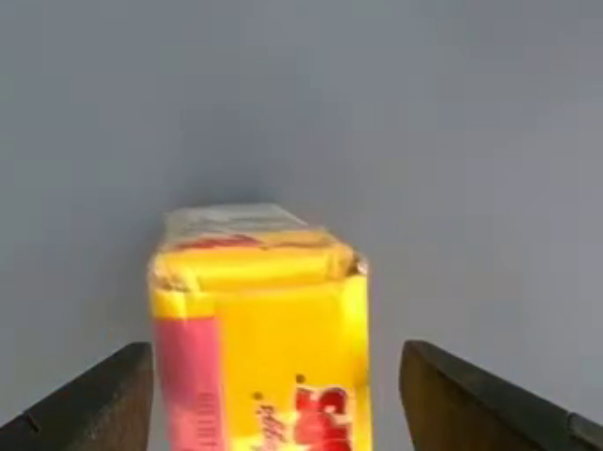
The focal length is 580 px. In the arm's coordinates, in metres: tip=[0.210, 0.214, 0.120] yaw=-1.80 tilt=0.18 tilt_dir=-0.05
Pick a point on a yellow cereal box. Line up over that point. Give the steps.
Yellow cereal box: pixel (258, 279)
Spot straight below the gripper: (291, 369)
Error right in the image ≈ -0.006 m
Error up in the image ≈ 0.018 m
Image right, in the arm's axes = (cos(yaw), sin(yaw)) = (cos(-1.80), sin(-1.80)) = (-0.227, -0.974)
Image up, in the arm's axes = (-sin(yaw), cos(yaw)) = (0.974, -0.227)
Move = error right × image right + error up × image up = -0.006 × (-0.227, -0.974) + 0.018 × (0.974, -0.227) = (0.019, 0.002) m
Target = tip + move = (0.210, 0.214) + (0.019, 0.002) = (0.229, 0.216) m
Distance to move = √(0.019² + 0.002²) = 0.019 m
Lined up to begin with (within 0.02 m)? 0.019 < 0.02, so yes
